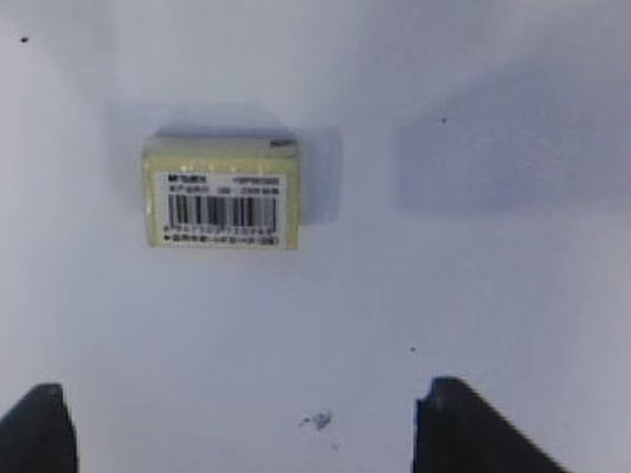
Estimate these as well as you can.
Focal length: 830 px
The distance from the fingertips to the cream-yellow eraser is 2.4 inches.
